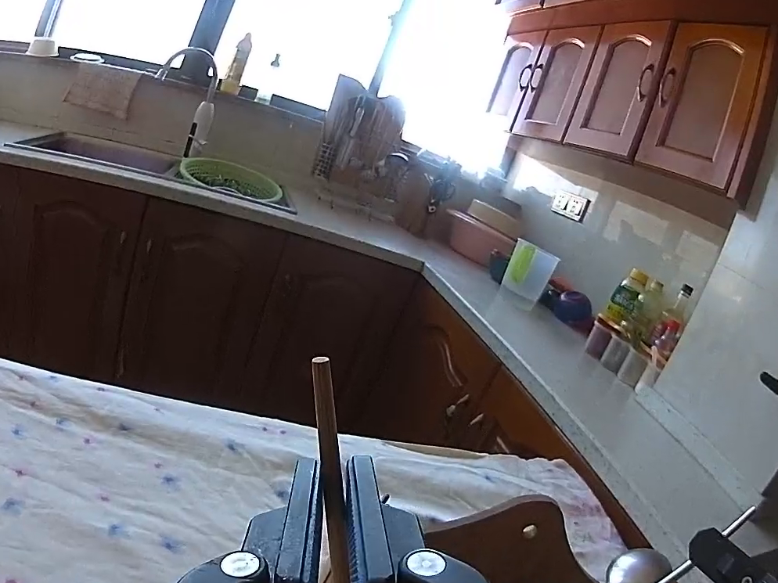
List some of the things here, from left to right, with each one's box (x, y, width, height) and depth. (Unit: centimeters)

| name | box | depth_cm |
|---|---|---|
| kitchen sink | [9, 132, 170, 46] | 133.6 |
| pink cloth | [63, 63, 79, 57] | 133.0 |
| silver faucet | [157, 46, 62, 111] | 134.5 |
| green colander | [178, 158, 105, 45] | 128.0 |
| clear plastic container | [502, 239, 57, 64] | 113.8 |
| clear plastic container | [585, 320, 28, 39] | 100.2 |
| clear plastic container | [600, 332, 32, 41] | 95.4 |
| clear plastic container | [618, 347, 30, 40] | 90.5 |

